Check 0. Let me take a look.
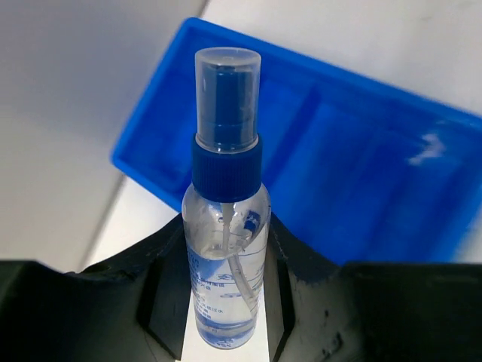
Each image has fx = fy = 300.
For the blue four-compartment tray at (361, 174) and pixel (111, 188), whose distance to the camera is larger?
pixel (111, 188)
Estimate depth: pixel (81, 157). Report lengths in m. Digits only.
0.361
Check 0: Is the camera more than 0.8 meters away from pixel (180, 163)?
No
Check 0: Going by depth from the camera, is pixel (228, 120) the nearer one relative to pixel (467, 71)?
Yes
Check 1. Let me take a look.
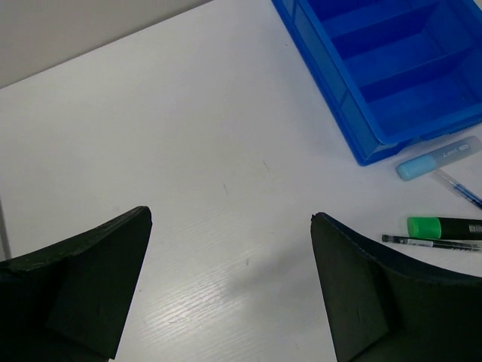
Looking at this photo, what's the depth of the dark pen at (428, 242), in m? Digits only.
0.360
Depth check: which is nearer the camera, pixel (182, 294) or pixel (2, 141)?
pixel (182, 294)
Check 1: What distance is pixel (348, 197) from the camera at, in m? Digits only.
0.393
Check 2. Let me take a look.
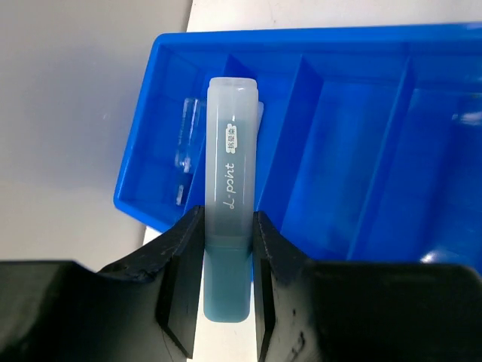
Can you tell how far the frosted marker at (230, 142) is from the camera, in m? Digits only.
0.130
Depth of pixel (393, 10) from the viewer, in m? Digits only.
0.271
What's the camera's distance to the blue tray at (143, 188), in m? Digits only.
0.345
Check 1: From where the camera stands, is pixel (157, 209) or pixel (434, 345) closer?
pixel (434, 345)
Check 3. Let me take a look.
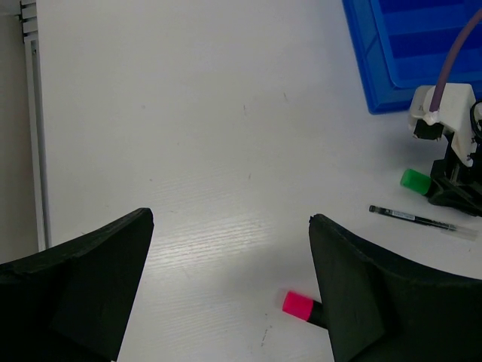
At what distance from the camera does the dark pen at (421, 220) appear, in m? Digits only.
0.393
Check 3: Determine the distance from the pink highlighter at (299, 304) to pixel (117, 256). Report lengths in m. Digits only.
0.308
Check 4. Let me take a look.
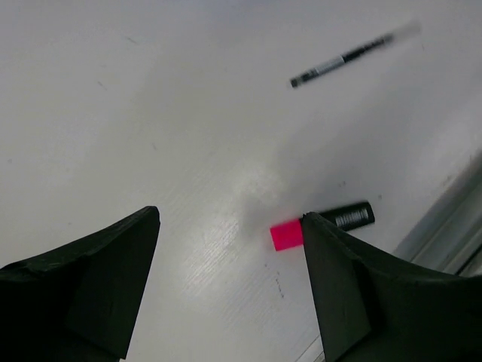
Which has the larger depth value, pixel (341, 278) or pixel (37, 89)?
pixel (37, 89)
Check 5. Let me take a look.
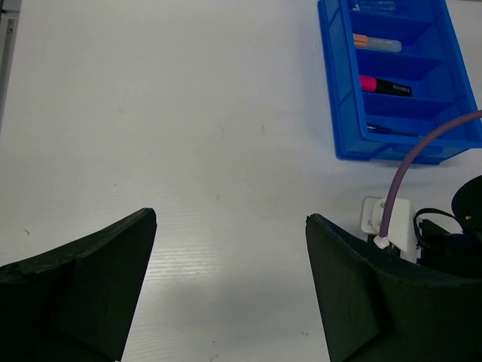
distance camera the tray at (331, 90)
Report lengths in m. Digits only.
0.500
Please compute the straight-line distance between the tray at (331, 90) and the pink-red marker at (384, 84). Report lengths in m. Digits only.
0.097
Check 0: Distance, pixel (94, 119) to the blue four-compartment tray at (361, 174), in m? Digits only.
0.319
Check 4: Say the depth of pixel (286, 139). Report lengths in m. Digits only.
0.320
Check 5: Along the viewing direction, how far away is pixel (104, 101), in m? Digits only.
0.437
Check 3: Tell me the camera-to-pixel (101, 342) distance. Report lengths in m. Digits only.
0.098
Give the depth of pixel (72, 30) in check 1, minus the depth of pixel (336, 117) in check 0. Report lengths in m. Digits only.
0.106
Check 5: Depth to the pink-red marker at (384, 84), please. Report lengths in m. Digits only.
0.509
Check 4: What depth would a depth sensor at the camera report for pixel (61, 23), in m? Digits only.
0.365
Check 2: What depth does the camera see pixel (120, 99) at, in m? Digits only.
0.361
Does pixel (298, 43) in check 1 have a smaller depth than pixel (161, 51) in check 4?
No
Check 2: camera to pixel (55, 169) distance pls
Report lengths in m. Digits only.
0.310
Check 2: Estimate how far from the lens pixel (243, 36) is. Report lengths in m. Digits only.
0.257
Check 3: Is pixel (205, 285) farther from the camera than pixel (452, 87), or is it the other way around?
pixel (205, 285)
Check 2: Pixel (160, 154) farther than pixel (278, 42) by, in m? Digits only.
0.117
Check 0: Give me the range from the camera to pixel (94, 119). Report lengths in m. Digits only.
0.358
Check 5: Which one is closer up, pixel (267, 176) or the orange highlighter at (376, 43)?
pixel (267, 176)
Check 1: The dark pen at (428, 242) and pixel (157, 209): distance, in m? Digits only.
0.351
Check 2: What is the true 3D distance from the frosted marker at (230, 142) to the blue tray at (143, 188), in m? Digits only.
0.243
